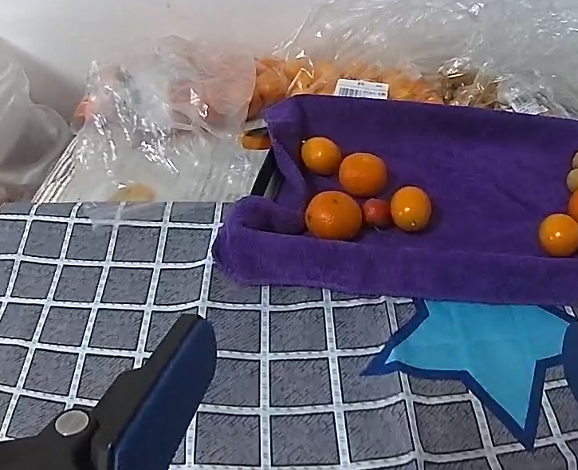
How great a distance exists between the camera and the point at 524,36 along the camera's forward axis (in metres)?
0.466

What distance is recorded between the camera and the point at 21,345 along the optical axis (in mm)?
308

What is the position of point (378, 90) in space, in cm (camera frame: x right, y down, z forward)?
(8.8, -14.6, 47.6)

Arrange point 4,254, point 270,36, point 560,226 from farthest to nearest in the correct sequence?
point 270,36 > point 4,254 > point 560,226

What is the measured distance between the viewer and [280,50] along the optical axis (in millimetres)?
516

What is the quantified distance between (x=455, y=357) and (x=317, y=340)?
8.7 cm

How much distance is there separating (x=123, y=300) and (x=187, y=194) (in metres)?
0.116

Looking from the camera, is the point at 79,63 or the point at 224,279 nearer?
the point at 224,279

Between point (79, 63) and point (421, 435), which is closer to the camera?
point (421, 435)

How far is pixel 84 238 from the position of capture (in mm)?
378

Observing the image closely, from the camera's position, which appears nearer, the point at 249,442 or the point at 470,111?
the point at 249,442

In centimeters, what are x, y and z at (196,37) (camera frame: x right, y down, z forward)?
(-12.4, -24.2, 57.6)

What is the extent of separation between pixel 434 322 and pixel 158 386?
0.252 meters

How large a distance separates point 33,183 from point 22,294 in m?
0.283

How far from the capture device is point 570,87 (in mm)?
465

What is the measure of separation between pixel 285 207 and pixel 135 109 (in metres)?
0.186

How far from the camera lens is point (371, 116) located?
457 millimetres

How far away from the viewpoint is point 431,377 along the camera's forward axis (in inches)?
11.00

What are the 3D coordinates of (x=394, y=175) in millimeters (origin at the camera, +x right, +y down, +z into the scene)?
(91, -51, 417)

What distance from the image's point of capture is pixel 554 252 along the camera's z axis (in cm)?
32.3

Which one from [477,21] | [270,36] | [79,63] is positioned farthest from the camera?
[79,63]

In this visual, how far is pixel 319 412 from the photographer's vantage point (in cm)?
27.1

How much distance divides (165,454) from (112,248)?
0.310 meters
